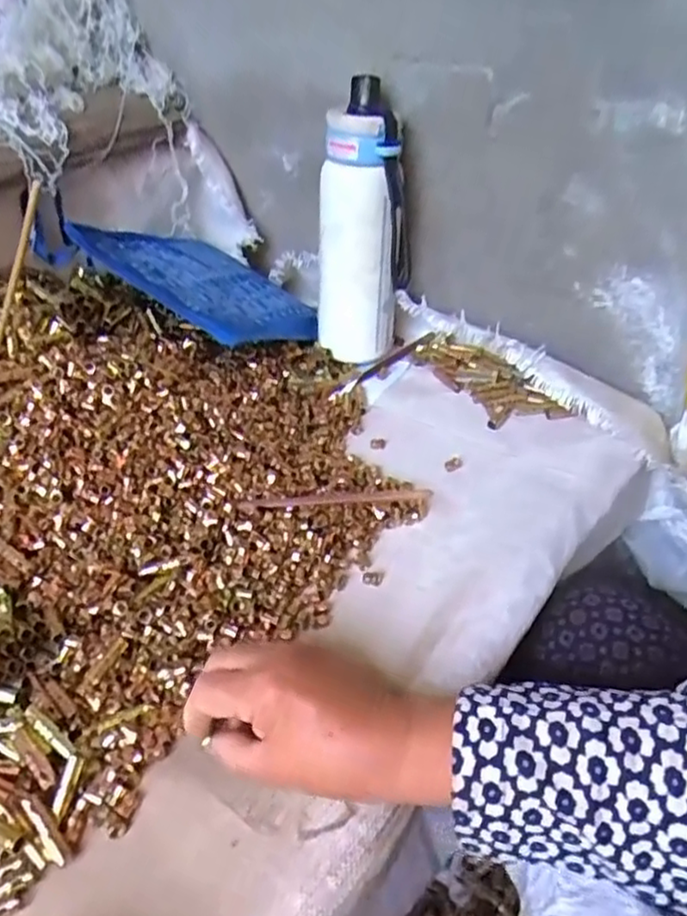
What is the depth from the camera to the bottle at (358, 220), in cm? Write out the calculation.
Opposite edges: (367, 75), (361, 364)
Actual size across the view ≈ 26.6 cm
Size in pixels = √((367 − 361)² + (364 − 75)²) = 289 px
Focal length ≈ 680 px
Distance from the camera = focal length × actual size ÷ size in pixels = 680 × 26.6 ÷ 289 = 62.6 cm
